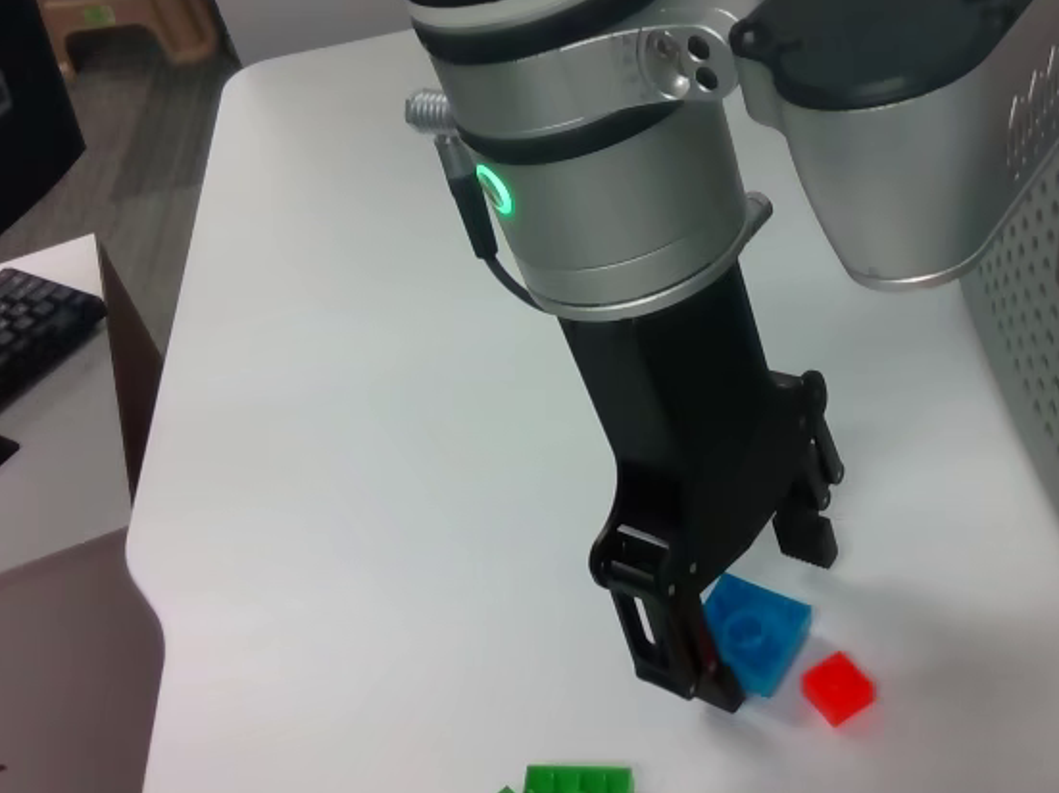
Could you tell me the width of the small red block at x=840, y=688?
around 1.8 cm
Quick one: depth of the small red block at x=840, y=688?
around 35.2 cm
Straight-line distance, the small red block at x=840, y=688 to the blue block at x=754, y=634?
around 3.1 cm
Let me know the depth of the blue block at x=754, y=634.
around 36.8 cm
